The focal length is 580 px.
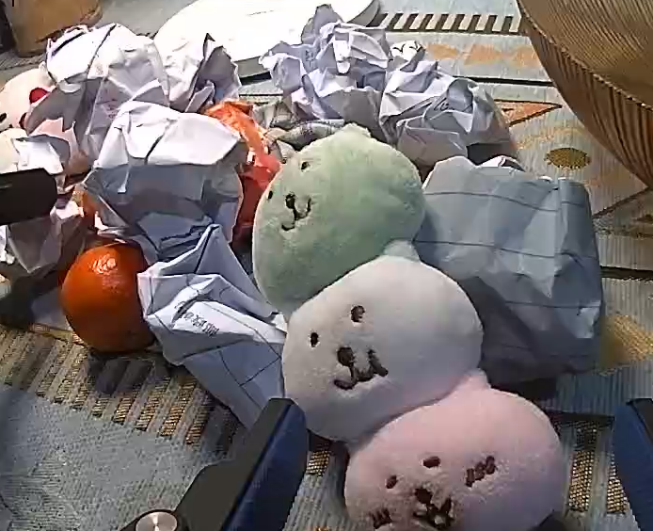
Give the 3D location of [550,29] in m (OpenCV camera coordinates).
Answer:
(0.092, -0.102, 0.219)

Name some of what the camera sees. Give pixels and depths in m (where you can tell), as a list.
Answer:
- ribbed brown bowl (638,102)
- orange (106,295): 0.183 m

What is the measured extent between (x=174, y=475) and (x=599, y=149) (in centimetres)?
21.2

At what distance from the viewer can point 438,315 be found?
0.127 m

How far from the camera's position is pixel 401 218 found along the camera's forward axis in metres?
0.139

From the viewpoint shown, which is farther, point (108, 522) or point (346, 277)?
point (108, 522)

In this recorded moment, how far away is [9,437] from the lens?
190 mm

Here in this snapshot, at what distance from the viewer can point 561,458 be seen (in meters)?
0.114

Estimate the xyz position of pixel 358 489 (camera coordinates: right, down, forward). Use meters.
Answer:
(0.006, 0.052, 0.128)

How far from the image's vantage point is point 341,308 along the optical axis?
133mm

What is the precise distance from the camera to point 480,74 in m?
0.289

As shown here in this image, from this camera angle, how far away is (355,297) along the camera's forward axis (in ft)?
0.434

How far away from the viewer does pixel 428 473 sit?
11.7 cm

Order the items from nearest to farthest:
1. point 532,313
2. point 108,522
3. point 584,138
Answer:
point 532,313, point 108,522, point 584,138

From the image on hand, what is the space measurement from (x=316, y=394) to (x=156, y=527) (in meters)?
0.061

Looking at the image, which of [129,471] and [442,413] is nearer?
[442,413]

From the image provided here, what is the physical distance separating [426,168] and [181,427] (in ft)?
0.461

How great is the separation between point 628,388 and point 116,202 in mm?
168
